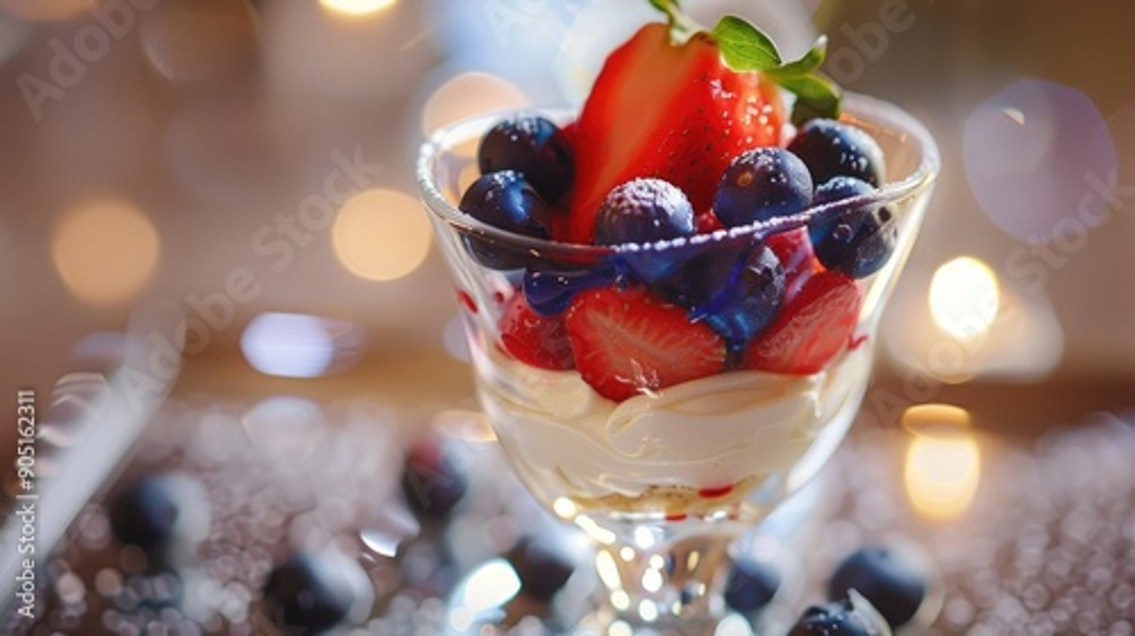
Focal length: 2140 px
Query: Tell me how wide the blueberry on table located at 162,514 is. (in centimeters)
Result: 1.6 cm
Query: Tell me how wide the blueberry located at 729,289 is. (in centimeters)
Result: 1.6 cm
Query: Whats the length of the sliced strawberry located at 668,121
(in centimeters)
Result: 3.4 cm
